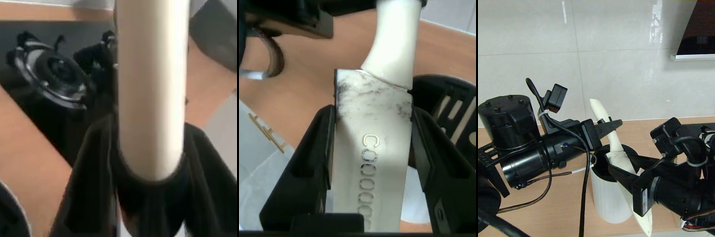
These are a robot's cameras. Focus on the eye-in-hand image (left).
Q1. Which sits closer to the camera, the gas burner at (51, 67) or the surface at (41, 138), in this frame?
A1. the surface at (41, 138)

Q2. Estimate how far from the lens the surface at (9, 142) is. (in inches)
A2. 21.5 in

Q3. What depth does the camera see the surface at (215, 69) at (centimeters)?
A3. 139.4 cm

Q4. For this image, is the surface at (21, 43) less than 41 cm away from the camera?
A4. no

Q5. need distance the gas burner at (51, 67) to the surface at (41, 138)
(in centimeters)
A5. 16.5 cm

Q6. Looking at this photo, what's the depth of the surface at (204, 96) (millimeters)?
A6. 1149 mm

